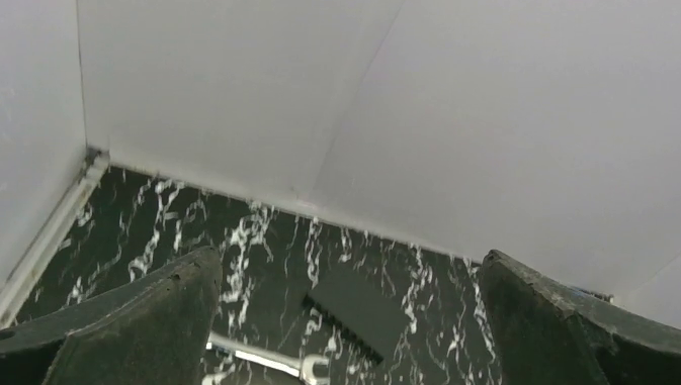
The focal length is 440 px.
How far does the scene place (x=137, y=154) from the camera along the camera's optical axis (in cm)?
79.4

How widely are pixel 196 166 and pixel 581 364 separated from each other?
2.601 feet

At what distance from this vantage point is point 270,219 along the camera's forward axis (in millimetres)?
808

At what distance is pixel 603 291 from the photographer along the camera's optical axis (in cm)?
99.4

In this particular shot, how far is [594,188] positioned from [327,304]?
544mm

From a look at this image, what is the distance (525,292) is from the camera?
10.9 cm

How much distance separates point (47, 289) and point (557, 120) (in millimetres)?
802

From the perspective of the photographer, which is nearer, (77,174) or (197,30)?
(197,30)

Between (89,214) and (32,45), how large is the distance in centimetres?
26.4

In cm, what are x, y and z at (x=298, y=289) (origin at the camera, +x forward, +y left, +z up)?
(72.4, 7.0, -16.1)

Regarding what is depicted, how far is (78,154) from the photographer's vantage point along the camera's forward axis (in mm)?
762

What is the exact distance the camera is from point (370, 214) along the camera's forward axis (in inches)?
34.42

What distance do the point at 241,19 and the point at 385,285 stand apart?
0.499 meters

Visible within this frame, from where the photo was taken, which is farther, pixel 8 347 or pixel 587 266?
pixel 587 266

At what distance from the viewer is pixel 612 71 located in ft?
2.138

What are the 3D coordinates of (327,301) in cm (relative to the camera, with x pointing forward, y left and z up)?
(70.1, 2.1, -17.6)

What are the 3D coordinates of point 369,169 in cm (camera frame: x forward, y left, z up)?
(80.2, -5.4, 4.2)

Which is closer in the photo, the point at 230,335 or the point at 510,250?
the point at 230,335

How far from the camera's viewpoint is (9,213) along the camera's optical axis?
580 millimetres

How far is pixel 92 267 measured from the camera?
633 millimetres

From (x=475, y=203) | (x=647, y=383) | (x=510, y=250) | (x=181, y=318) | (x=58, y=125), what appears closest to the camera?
(x=647, y=383)

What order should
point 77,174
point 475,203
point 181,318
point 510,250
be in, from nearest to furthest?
point 181,318, point 77,174, point 475,203, point 510,250

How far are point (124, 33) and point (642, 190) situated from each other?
0.923m
